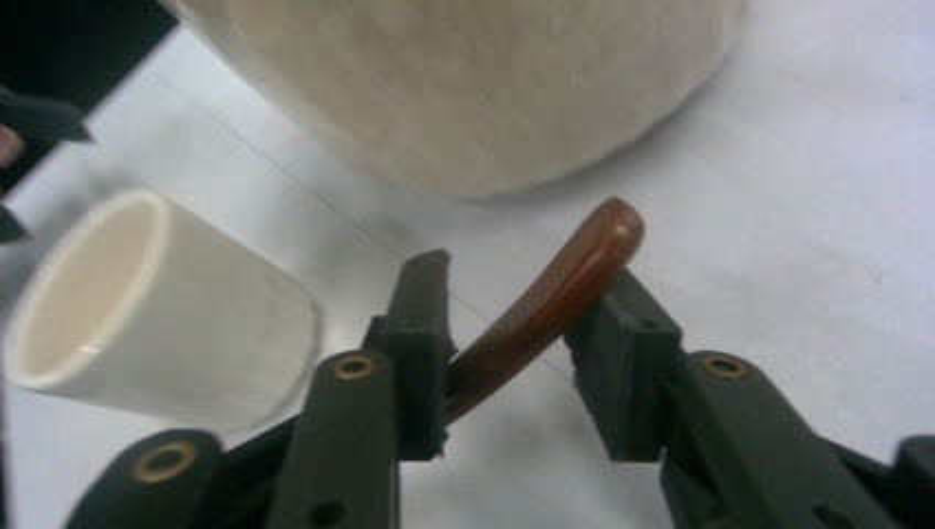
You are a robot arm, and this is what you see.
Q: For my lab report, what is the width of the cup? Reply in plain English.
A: Close to 0.060 meters.
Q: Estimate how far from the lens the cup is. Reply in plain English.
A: It's about 0.125 meters away.
